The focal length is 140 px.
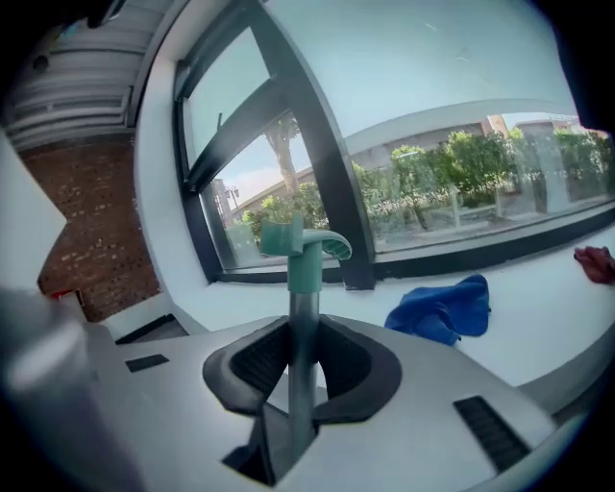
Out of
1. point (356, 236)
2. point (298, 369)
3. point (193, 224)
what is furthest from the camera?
point (193, 224)

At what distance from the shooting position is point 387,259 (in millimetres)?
356

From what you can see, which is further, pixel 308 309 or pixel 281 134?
pixel 281 134

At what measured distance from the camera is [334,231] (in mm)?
352

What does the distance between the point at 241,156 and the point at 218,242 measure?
0.587 m

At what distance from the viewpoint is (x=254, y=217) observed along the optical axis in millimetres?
664

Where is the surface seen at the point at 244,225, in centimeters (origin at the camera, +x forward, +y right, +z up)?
(71.8, -31.7, 9.7)

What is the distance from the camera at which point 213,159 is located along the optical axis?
602 mm

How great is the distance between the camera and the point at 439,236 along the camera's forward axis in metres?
0.323

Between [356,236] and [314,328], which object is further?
[356,236]

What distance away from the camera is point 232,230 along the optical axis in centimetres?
79.2

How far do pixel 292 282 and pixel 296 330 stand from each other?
3.4 cm

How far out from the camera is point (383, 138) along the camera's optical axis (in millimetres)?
317

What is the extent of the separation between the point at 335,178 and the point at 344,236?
140 mm

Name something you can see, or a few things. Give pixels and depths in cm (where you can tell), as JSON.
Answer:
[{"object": "curved grip", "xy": [305, 246]}, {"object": "pole", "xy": [304, 298], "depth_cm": 9.4}]

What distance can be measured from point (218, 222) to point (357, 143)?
872 millimetres

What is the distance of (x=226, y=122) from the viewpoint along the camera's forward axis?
1.526ft

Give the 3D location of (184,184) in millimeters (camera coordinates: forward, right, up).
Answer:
(753, -804, 397)
